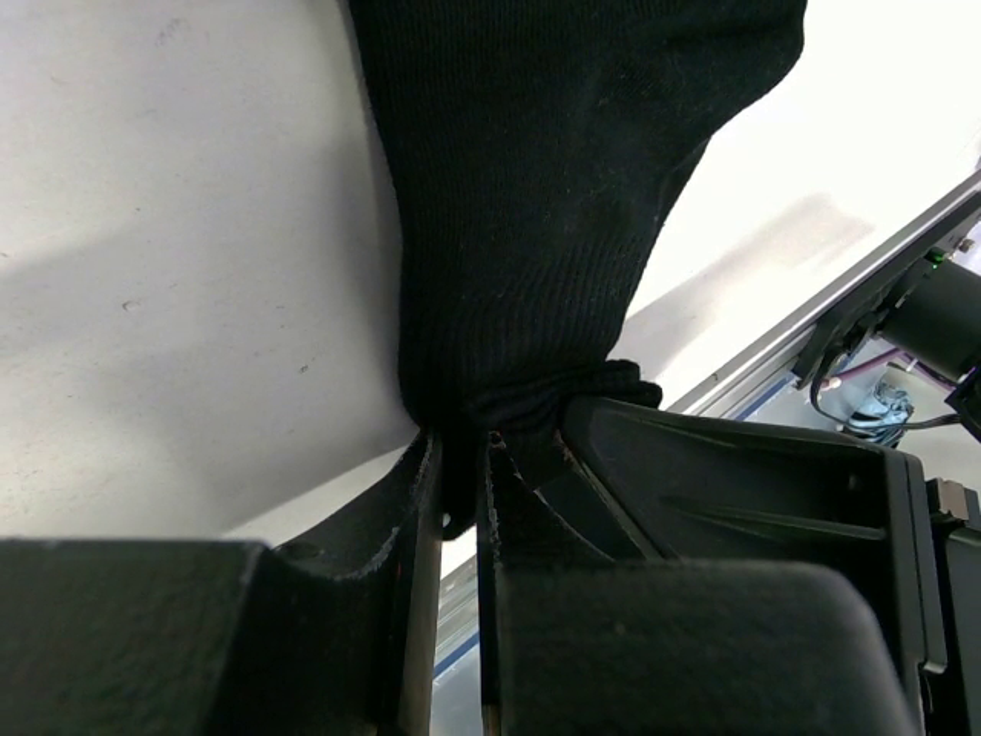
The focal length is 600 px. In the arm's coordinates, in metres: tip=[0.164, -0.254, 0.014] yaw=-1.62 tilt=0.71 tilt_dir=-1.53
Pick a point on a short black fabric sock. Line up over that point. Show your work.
Short black fabric sock: pixel (546, 126)
Where the gripper would land: (439, 417)
Gap right in the image ~ 0.026 m
Gap up in the image ~ 0.071 m
Image right, in the arm's axes = (cos(yaw), sin(yaw)) = (cos(-1.62), sin(-1.62)) = (-0.049, -0.999)
Image up, in the arm's axes = (-sin(yaw), cos(yaw)) = (0.999, -0.049)
Move = gap right * image right + gap up * image up = 0.026 * (-0.049, -0.999) + 0.071 * (0.999, -0.049) = (0.070, -0.029) m
Goal = tip + move = (0.164, -0.254) + (0.070, -0.029) = (0.234, -0.283) m
Length of the move = sqrt(0.070**2 + (-0.029)**2) = 0.076 m
Lined up to begin with (within 0.02 m)? 0.076 >= 0.02, so no
